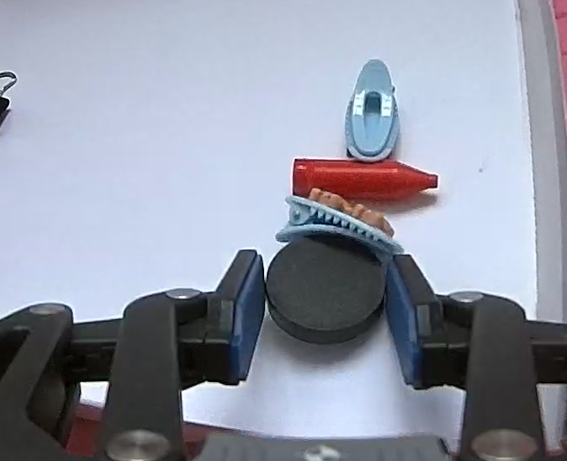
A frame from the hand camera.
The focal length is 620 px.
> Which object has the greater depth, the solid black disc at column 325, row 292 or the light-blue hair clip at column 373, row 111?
The light-blue hair clip
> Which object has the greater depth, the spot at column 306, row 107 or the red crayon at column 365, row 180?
The spot at column 306, row 107
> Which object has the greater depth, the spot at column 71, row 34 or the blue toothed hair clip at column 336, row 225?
The spot at column 71, row 34
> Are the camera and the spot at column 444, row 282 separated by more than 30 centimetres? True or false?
False
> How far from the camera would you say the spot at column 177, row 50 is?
25.7 centimetres
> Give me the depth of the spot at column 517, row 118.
19.9 centimetres
